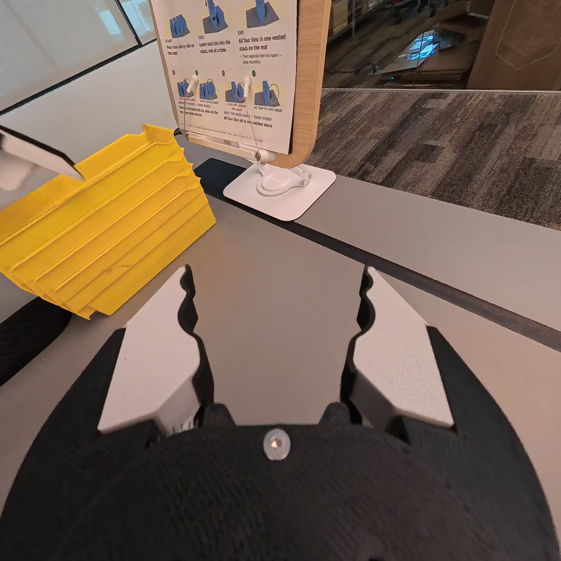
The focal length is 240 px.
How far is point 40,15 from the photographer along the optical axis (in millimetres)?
1833

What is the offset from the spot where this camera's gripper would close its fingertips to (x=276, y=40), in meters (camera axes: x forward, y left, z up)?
(0.109, 0.003, 0.254)

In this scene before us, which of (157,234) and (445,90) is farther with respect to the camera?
(445,90)

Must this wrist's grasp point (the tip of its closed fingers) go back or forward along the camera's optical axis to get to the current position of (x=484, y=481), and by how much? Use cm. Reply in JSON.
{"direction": "back", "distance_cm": 10.5}

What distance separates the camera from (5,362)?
392mm

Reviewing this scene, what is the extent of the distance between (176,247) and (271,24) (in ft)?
1.135

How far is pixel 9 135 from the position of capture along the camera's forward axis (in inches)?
9.47

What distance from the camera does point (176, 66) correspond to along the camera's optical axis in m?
0.387

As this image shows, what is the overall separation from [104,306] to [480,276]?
22.55 inches

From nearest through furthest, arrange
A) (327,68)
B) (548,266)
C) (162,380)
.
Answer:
(162,380) → (548,266) → (327,68)

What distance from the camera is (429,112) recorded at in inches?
73.10

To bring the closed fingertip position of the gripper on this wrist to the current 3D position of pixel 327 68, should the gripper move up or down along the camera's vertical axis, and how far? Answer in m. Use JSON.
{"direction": "up", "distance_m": 2.653}

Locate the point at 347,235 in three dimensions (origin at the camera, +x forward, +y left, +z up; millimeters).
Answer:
(403, -115, 77)

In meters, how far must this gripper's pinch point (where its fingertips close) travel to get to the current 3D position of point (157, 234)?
0.338

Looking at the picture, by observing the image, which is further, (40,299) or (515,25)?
(515,25)

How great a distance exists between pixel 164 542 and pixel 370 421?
55 millimetres

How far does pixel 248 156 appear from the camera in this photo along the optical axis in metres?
0.350

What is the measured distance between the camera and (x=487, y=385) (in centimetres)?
24.7

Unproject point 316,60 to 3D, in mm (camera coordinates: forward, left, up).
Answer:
(248, -38, 232)

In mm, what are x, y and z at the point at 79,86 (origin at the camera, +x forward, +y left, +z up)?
(2104, 1796, 1731)

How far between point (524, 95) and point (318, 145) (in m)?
1.484

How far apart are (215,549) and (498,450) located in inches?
2.41

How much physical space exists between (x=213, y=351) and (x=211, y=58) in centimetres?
41.7

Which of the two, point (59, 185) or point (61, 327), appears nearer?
point (59, 185)

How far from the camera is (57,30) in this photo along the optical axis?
1921mm

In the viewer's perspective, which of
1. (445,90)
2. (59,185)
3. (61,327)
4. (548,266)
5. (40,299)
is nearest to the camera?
(548,266)

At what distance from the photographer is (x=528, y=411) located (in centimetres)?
22.9
